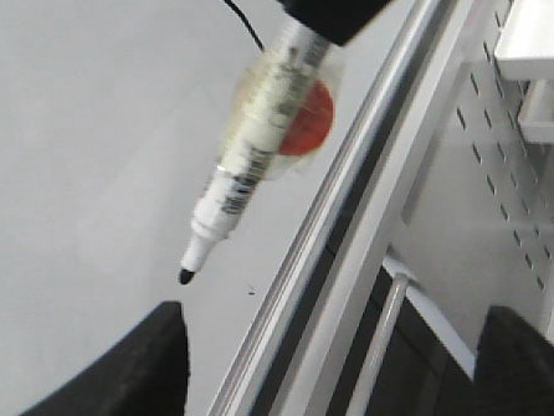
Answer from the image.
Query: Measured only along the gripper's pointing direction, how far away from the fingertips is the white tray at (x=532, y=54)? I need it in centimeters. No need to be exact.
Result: 40
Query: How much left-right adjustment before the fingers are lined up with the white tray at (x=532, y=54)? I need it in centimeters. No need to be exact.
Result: right by 17
